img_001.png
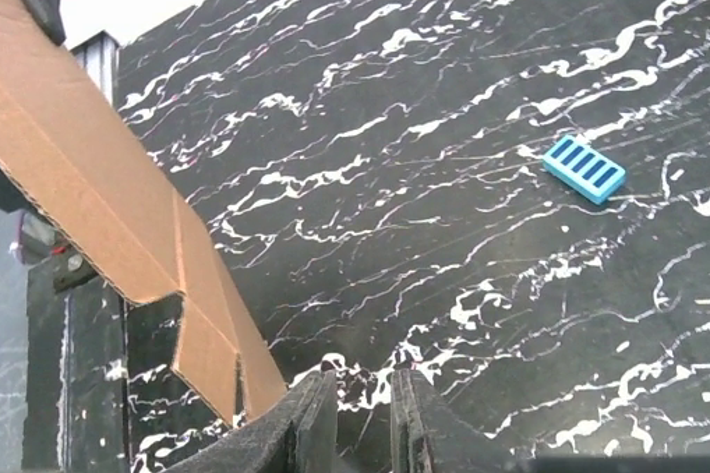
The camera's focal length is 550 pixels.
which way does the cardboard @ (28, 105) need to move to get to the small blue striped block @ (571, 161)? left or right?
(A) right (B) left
A

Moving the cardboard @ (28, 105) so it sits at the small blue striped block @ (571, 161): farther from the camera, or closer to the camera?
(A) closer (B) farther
B

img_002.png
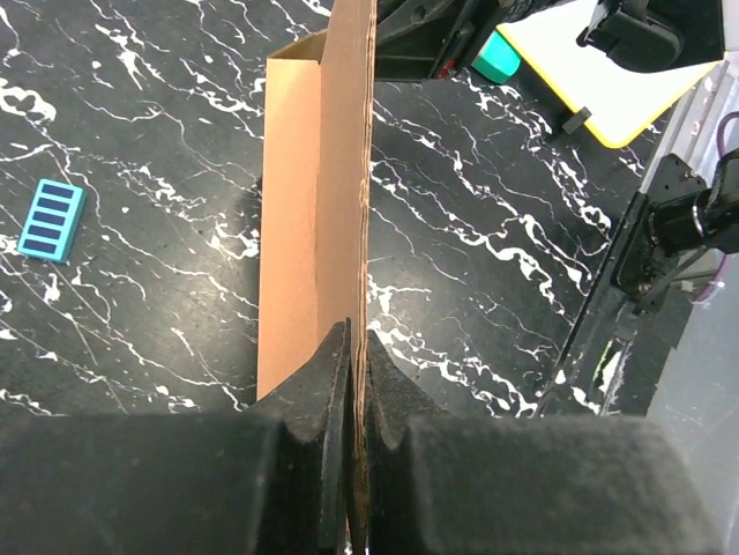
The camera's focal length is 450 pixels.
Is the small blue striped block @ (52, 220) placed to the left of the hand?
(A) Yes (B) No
A

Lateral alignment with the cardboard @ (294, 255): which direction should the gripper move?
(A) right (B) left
B

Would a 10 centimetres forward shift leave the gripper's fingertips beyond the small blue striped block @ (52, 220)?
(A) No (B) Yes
A

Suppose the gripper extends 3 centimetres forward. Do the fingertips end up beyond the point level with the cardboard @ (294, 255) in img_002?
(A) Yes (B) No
B

